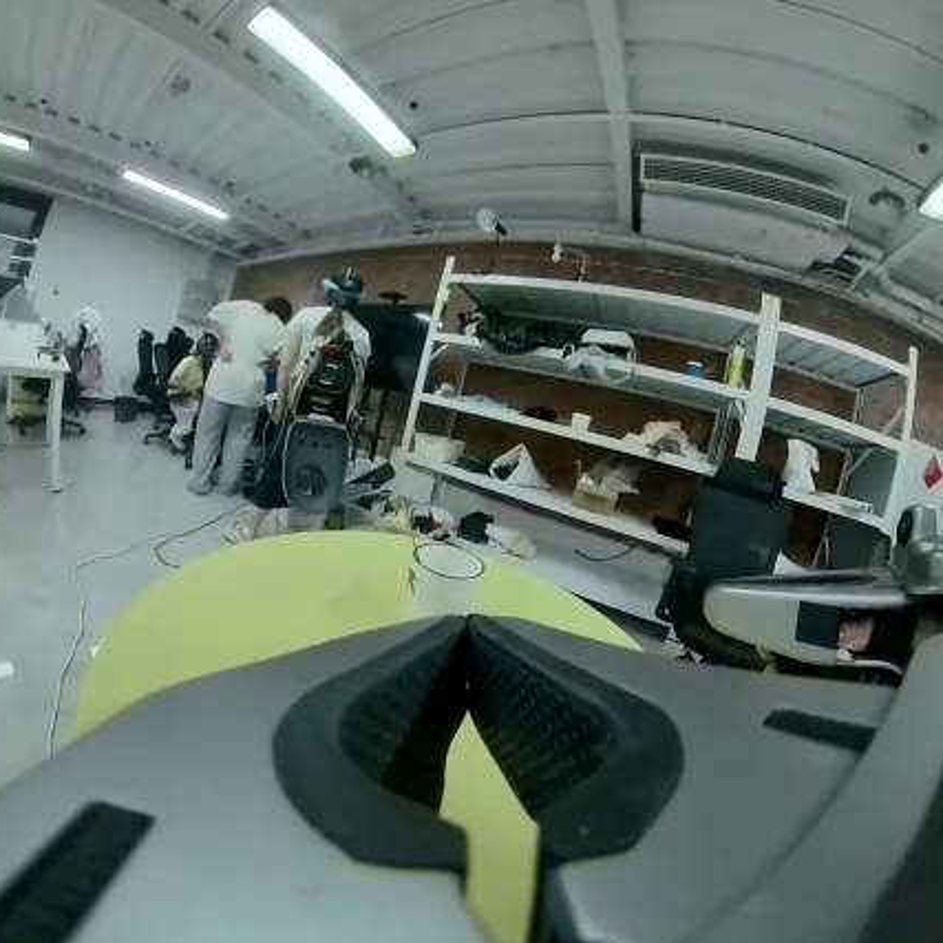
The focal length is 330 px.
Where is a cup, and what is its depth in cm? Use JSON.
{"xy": [444, 579], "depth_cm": 33.6}
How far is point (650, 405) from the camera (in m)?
2.38
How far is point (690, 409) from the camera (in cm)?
224.8
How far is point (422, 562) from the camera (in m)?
0.36
